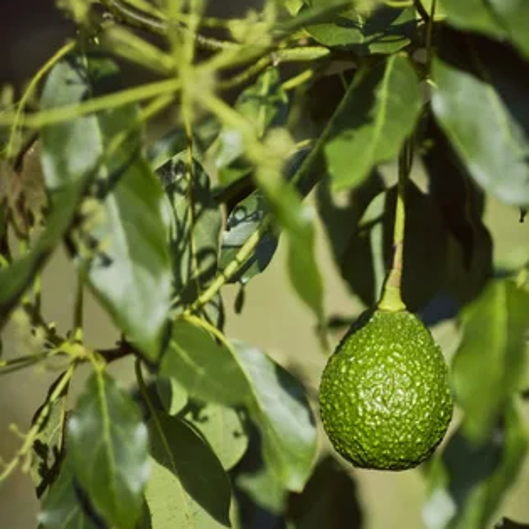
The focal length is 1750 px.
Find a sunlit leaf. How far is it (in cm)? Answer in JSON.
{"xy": [187, 521], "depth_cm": 100.9}
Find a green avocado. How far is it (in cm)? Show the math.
Pixel: (386, 393)
Endpoints: (381, 469), (391, 310)
Apparent size = sqrt((391 - 381)**2 + (469 - 310)**2) = 159 px
Real size ~ 8.8 cm
Distance from the camera = focal length * real size / apparent size = 1750 * 8.8 / 159 = 96.9 cm
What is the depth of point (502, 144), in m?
0.84
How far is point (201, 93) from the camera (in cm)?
80.4
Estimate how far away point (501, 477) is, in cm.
79.5
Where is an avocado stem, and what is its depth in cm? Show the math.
Pixel: (398, 240)
Endpoints: (390, 312), (406, 144)
Apparent size = sqrt((406 - 390)**2 + (312 - 144)**2) = 169 px
Real size ~ 9.7 cm
Distance from the camera = focal length * real size / apparent size = 1750 * 9.7 / 169 = 100.4 cm
